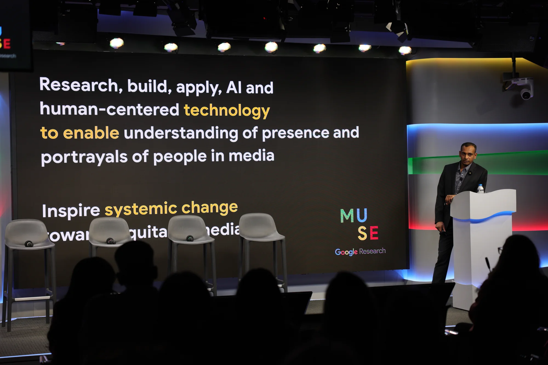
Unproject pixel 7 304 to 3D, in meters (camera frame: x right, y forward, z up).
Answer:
(-2.56, 9.79, -1.17)

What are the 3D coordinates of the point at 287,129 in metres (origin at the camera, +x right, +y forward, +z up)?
(0.16, 11.96, 0.62)

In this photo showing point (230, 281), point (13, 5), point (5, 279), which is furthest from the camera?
point (230, 281)

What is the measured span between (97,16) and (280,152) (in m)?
2.71

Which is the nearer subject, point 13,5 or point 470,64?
point 13,5

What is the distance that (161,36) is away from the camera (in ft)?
37.6

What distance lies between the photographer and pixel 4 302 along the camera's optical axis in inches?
385

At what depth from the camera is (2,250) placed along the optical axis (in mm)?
10648

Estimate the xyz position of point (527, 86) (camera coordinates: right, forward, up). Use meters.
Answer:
(3.09, 12.42, 1.17)

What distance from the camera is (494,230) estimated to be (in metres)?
10.1

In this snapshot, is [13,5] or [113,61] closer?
[13,5]

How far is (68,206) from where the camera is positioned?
1091 centimetres

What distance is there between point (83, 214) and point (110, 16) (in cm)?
229

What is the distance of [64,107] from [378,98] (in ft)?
12.4

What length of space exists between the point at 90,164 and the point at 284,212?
2.33 metres

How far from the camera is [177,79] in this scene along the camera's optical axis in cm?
1148

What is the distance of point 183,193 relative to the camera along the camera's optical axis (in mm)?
11437

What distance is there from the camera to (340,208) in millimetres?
12109

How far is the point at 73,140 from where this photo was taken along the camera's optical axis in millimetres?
10984

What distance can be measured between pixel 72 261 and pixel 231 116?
2460 millimetres

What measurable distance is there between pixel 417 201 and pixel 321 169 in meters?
1.30

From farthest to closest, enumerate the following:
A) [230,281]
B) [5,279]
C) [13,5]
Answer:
1. [230,281]
2. [5,279]
3. [13,5]
